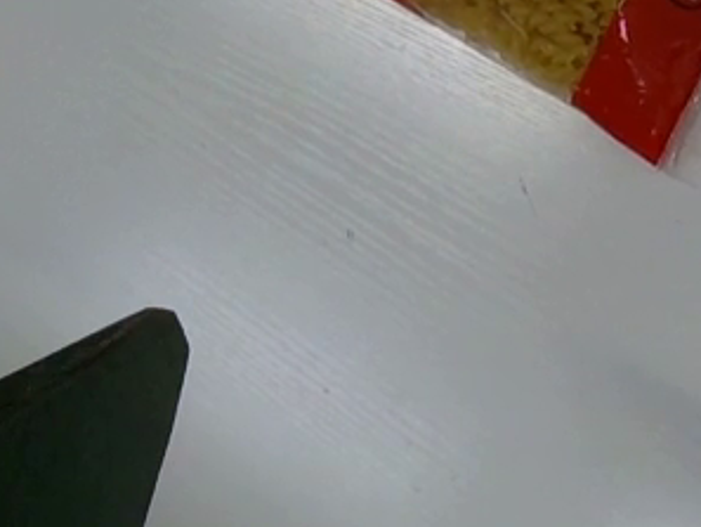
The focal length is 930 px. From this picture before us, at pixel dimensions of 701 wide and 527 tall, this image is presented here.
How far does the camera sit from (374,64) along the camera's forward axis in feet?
1.18

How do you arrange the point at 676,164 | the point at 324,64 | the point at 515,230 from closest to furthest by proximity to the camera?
the point at 676,164 → the point at 515,230 → the point at 324,64

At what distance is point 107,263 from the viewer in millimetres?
411

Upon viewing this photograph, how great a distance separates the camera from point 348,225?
368 millimetres

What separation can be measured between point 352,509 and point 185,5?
215 mm

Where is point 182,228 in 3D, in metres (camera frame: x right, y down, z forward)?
(-0.068, -0.015, 0.396)

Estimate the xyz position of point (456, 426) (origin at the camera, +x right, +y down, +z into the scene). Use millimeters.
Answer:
(41, 62, 357)

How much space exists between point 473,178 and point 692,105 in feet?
0.28

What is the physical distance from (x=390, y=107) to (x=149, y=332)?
0.756 ft

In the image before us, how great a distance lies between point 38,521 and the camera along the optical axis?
0.360ft

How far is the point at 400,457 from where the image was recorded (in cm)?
36.7

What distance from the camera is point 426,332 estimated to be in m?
0.36

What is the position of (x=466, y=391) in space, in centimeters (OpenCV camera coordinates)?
(4.5, 4.8, 35.5)

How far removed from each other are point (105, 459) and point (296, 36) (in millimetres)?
270

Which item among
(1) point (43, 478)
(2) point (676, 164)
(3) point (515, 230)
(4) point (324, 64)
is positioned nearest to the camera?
(1) point (43, 478)

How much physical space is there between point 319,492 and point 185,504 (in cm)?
6.2

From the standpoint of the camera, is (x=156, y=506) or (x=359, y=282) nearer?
(x=359, y=282)

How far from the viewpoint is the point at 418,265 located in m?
0.36

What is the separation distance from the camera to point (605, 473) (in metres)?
0.34

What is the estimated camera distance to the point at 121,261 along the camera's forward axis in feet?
1.34

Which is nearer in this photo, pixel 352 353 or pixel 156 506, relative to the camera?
pixel 352 353

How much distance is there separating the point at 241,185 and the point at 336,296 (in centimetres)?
6.0

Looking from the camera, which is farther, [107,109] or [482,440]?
[107,109]
